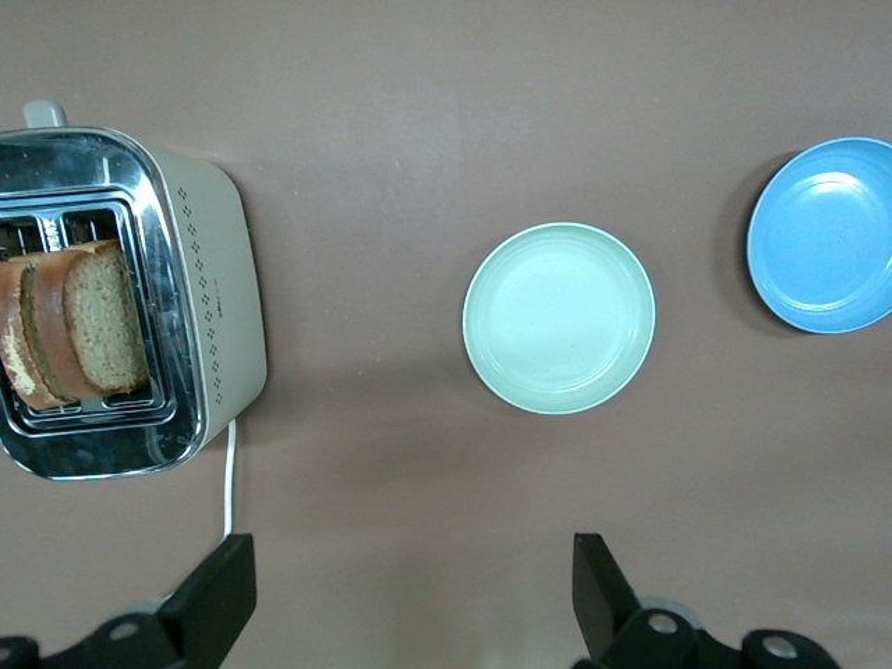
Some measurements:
**With 0.09 m more along my pointing direction, would I still be short of the toaster at 75,184?**
yep

**If you want to line up with the toaster at 75,184, is it a left or a right move?**
left

**State the up/down offset of the toaster at 75,184 from the gripper's pointing line in the gripper's own frame.**
0.149 m up

